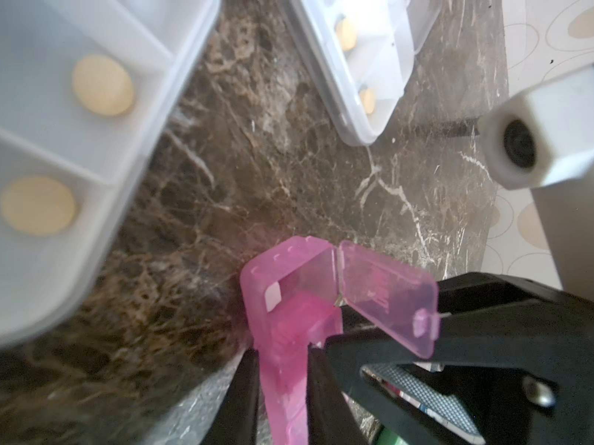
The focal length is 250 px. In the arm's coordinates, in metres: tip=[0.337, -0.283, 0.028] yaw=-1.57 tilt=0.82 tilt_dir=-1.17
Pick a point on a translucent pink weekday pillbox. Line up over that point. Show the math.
Translucent pink weekday pillbox: pixel (295, 267)
Where the gripper would land: (281, 363)
Gap right in the picture ≈ 0.007 m
Gap up in the picture ≈ 0.034 m
Picture right, in the arm's axes = (cos(yaw), sin(yaw)) = (cos(-1.57), sin(-1.57)) = (0.001, -1.000)
Picture up, in the arm's axes = (-sin(yaw), cos(yaw)) = (1.000, 0.001)
Move = gap right × picture right + gap up × picture up = 0.007 × (0.001, -1.000) + 0.034 × (1.000, 0.001) = (0.034, -0.007) m
New position = tip + move = (0.337, -0.283) + (0.034, -0.007) = (0.371, -0.290) m
Distance to move = √(0.034² + (-0.007)²) = 0.035 m
Lined up already (within 0.02 m)? 0.035 ≥ 0.02, so no
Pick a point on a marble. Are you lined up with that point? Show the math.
Marble: pixel (253, 177)
Where the gripper would land: (281, 363)
Gap right in the picture ≈ 0.001 m
Gap up in the picture ≈ 0.066 m
Picture right, in the arm's axes = (cos(yaw), sin(yaw)) = (cos(-1.57), sin(-1.57)) = (0.001, -1.000)
Picture up, in the arm's axes = (-sin(yaw), cos(yaw)) = (1.000, 0.001)
Move = gap right × picture right + gap up × picture up = 0.001 × (0.001, -1.000) + 0.066 × (1.000, 0.001) = (0.066, -0.001) m
New position = tip + move = (0.337, -0.283) + (0.066, -0.001) = (0.403, -0.284) m
Distance to move = √(0.066² + (-0.001)²) = 0.066 m
Lined up (within 0.02 m)? 0.066 ≥ 0.02, so no
